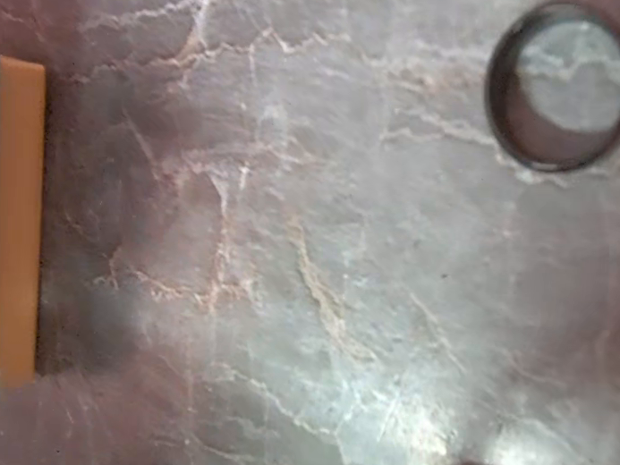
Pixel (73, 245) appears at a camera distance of 16.7 cm.
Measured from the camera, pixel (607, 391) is 8.9 cm away.
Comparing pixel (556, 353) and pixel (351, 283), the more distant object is pixel (351, 283).
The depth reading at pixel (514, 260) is 9.7 cm.
